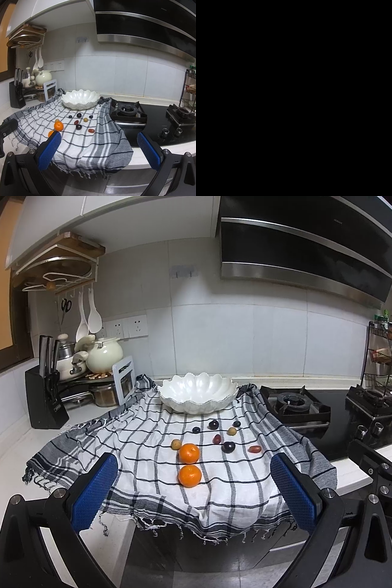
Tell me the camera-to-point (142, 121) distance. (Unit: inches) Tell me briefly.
It's 17.0 inches away.
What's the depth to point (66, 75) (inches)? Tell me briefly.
Estimated at 30.9 inches.
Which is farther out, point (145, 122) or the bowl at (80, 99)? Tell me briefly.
The farther one is the bowl at (80, 99).
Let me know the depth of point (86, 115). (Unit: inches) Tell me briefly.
The depth is 21.1 inches.
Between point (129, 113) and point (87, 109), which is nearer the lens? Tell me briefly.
That would be point (129, 113).
